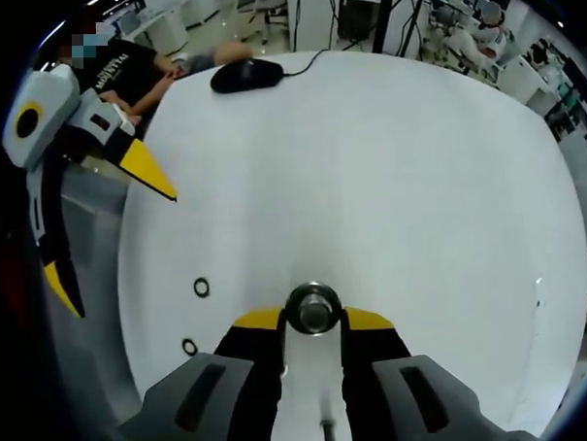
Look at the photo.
Is the point at (180, 150) nearer than 5.7 inches to the camera or not?
Answer: Nope
Between the large washer at pixel (313, 309) and the black computer mouse at pixel (246, 75), which is further from where the shot was taken?
Answer: The black computer mouse
The point at (178, 118) nearer to the lens than the point at (359, 238)?
Answer: Nope
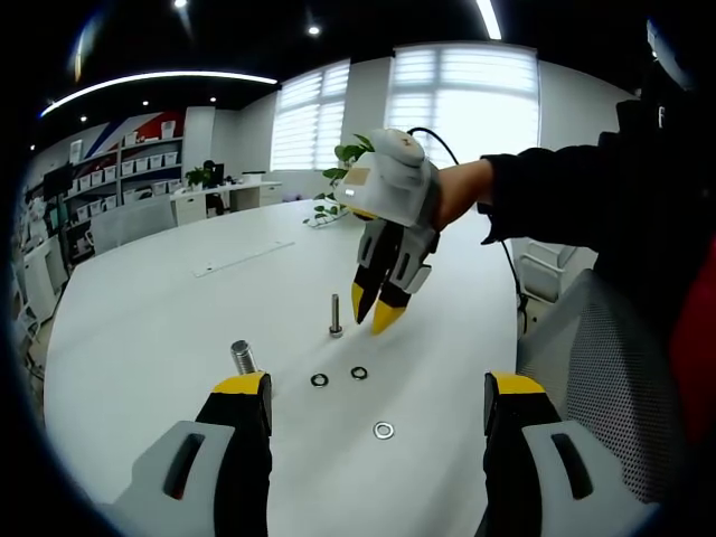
Is the point at (189, 374) nearer than 3 inches to the camera or not?
Answer: Nope
Between the large upright bolt at pixel (243, 358) and the flat white strip at pixel (241, 257), which is further from where the shot was taken?
Answer: The flat white strip
The small upright bolt at pixel (333, 314) nearer to the lens than the point at (536, 269)?
Answer: Yep
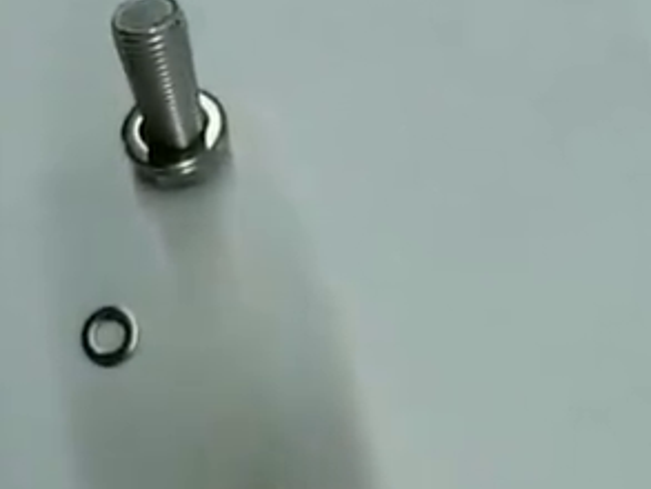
Is the washer at pixel (176, 152) nearer than 2 inches to the camera or not?
Answer: Nope
Between the point at (176, 141) and the point at (74, 107), which is further from where the shot was taken?
Answer: The point at (74, 107)
The point at (527, 130) nearer to the lens than the point at (129, 123)?
Answer: Nope
